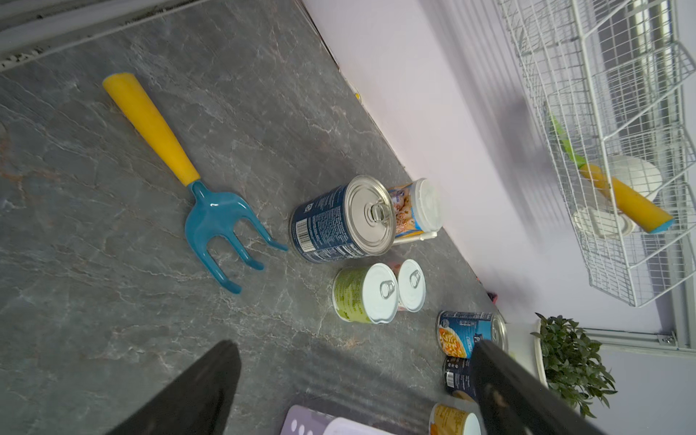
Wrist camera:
Operator: From where this photo was taken, how far away is the green can seen at (362, 294)? Roughly is fine.
Robot: approx. 12 in
Operator: What's the z-distance of the yellow handle seen at (154, 130) from the camera? Roughly is fine.
Robot: approx. 9 in
Operator: What's the depth to the dark-blue can seen at (339, 222)? Roughly is fine.
Robot: approx. 10 in
Operator: Please determine how far apart the dark-blue can seen at (339, 222) and the yellow handle seen at (154, 130) are. Roughly is fine.
Robot: approx. 7 in
Operator: The spot at pixel (607, 66) and the spot at pixel (265, 364): which is further from the camera?
Robot: the spot at pixel (607, 66)
Operator: From this vantage point, how far off is the spot at pixel (394, 359)? Roughly is fine.
Robot: approx. 16 in
